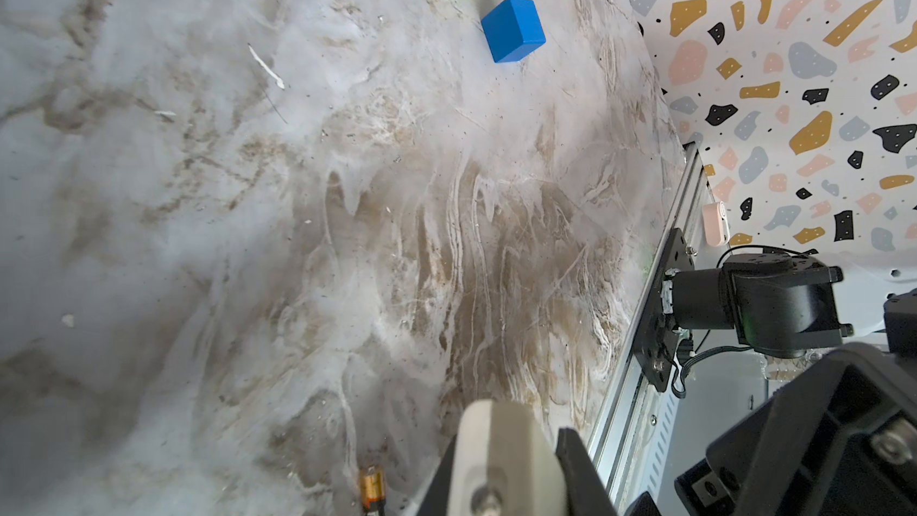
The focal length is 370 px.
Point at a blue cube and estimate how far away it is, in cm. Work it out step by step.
Position in the image: (511, 24)
Endpoints: (486, 38), (539, 19)
Size in the image = sqrt((539 - 486)^2 + (38 - 19)^2) = 56 px
Real size ≈ 4.0 cm
Depth = focal length * real size / size in the image = 370 * 4.0 / 56 = 26.4 cm
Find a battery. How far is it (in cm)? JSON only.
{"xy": [373, 483], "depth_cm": 16.5}
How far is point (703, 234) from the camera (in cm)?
57.8
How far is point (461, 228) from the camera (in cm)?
22.8
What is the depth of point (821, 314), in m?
0.319
